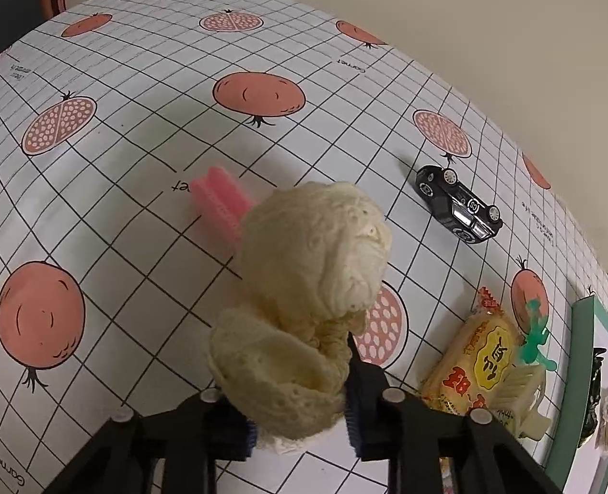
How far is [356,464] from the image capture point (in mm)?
123

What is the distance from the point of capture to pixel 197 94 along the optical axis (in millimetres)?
192

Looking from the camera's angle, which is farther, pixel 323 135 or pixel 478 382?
pixel 323 135

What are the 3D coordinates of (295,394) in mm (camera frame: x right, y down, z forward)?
(-2, 39, 71)

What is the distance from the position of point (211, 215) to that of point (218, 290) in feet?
0.132

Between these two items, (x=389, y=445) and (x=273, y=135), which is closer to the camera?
(x=389, y=445)

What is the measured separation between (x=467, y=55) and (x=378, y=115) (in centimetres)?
20.1

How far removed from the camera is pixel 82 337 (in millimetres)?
113

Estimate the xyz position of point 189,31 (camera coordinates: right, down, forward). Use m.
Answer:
(-0.117, -0.228, 0.230)

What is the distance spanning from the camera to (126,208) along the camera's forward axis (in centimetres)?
14.5

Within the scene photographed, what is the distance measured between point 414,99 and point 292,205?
253 mm

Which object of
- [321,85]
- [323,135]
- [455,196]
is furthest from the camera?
[321,85]

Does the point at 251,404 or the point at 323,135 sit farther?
the point at 323,135

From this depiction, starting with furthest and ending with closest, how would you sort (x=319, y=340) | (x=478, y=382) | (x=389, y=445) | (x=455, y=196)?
(x=455, y=196), (x=478, y=382), (x=319, y=340), (x=389, y=445)

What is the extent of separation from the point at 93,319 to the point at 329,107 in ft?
0.723

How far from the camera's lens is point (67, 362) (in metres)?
0.105

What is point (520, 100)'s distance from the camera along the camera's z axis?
0.899 ft

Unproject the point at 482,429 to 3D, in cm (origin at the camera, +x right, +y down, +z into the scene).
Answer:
(4.8, 4.8, 5.7)

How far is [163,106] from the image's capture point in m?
0.180

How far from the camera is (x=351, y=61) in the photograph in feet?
0.863

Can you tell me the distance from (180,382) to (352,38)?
379 mm

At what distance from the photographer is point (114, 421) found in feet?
0.192

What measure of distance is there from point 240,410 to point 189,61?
264 mm
